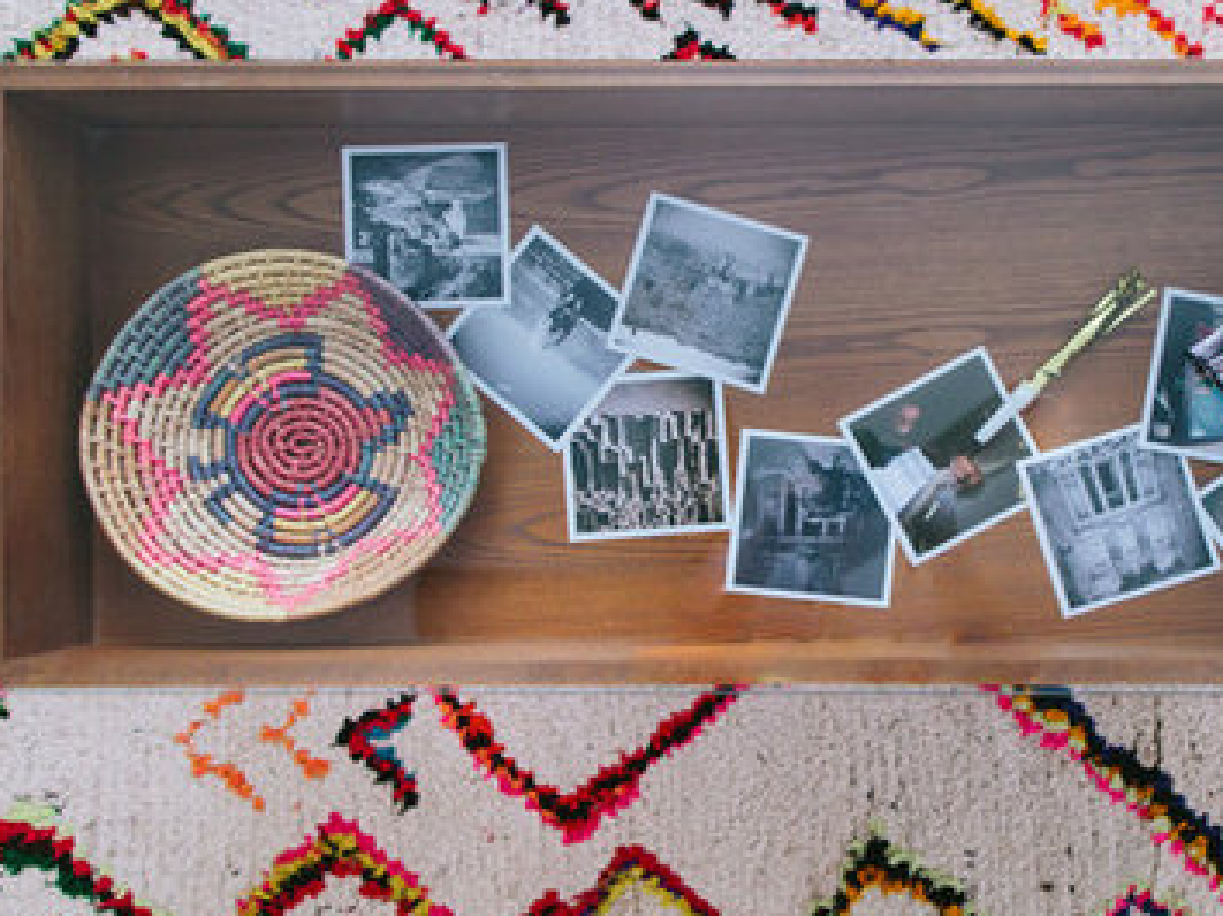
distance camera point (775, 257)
111.1 cm
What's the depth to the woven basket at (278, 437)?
110.8 cm
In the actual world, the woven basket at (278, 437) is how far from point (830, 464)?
40.2 cm
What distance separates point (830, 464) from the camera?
112.6 cm
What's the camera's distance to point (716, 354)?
112.1 cm
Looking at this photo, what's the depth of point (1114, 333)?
111.3 cm
